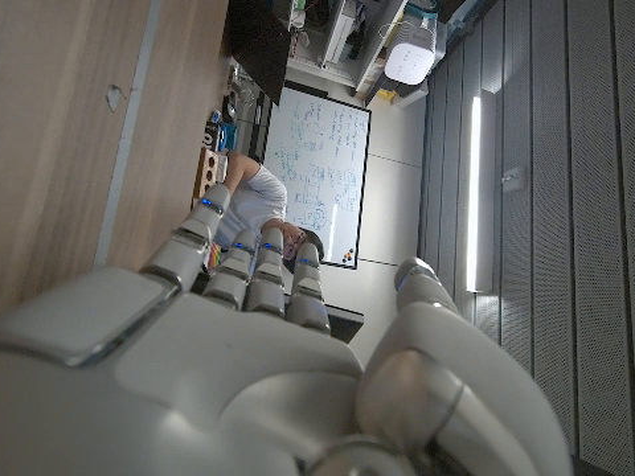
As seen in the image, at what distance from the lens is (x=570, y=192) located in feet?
4.449

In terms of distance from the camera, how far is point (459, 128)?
2251 millimetres

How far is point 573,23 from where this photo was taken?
4.842ft

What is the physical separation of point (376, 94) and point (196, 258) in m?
2.868

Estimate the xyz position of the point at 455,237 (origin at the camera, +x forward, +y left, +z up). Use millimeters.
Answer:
(2096, -1002, 3)

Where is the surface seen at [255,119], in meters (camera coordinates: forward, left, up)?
(2.117, 0.435, 0.778)

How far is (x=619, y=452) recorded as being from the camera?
1035 millimetres

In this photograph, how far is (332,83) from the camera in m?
2.476

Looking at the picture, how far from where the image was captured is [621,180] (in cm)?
117.0

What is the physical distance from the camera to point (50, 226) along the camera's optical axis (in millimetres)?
169

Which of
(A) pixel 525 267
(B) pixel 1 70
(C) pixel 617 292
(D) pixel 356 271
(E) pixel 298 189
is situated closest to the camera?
(B) pixel 1 70

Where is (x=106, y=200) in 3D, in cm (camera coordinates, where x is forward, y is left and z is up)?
(22.3, 15.7, 2.6)

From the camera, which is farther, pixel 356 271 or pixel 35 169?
pixel 356 271

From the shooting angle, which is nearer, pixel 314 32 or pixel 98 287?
pixel 98 287

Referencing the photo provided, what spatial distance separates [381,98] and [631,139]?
183.0cm

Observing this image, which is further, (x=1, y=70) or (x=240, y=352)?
(x=1, y=70)

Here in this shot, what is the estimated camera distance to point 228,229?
137.2cm

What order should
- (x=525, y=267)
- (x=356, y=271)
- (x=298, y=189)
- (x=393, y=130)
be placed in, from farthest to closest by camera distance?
(x=393, y=130), (x=356, y=271), (x=298, y=189), (x=525, y=267)

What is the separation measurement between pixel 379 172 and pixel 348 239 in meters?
0.749

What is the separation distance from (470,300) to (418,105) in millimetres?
1752

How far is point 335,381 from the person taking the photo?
0.066 m

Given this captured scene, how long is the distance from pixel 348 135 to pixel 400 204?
72.4cm

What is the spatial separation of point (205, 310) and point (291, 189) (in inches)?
81.26
